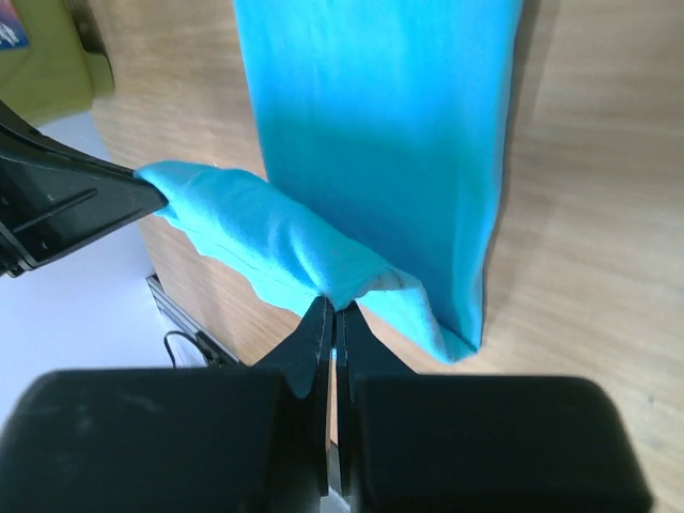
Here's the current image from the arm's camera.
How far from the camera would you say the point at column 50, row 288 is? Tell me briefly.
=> 71.6 centimeters from the camera.
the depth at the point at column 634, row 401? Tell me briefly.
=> Somewhere near 18.0 centimeters.
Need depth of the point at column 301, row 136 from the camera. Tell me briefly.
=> It's 25.6 centimeters away.
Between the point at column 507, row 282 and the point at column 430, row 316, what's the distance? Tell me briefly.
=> That's roughly 4.0 centimeters.
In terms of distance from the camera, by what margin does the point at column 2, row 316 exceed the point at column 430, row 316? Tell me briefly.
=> 47.2 centimeters.
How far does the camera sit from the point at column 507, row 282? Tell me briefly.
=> Roughly 20.1 centimeters from the viewpoint.
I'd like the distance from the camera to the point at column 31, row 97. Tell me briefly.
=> The point at column 31, row 97 sits about 41.4 centimeters away.
